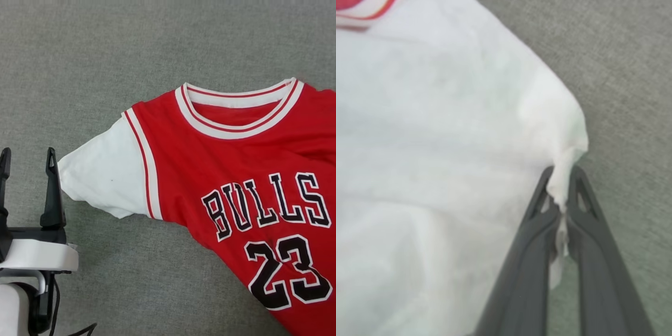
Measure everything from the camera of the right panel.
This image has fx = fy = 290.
Work out how far the sleeve seen at (390, 142) is from the camera's viewpoint. Answer in centimeters. 11.0 centimetres
What's the 3D distance the surface at (400, 178) to the sleeve seen at (390, 142)? Answer in centimeters. 1.3 centimetres
how far is the surface at (554, 181) from the surface at (390, 197) in real life
Answer in centimeters. 5.6 centimetres
Determine whether the surface at (502, 37) is positioned at a distance of less than 5 centimetres from the camera. No
Can you measure the surface at (502, 37) to the surface at (579, 204)? Answer in centimeters. 6.7 centimetres
does the camera sit more than 20 centimetres from the surface at (386, 102) No
How far is the surface at (438, 127) from where the picture was taken? Answer in centimeters. 10.9 centimetres
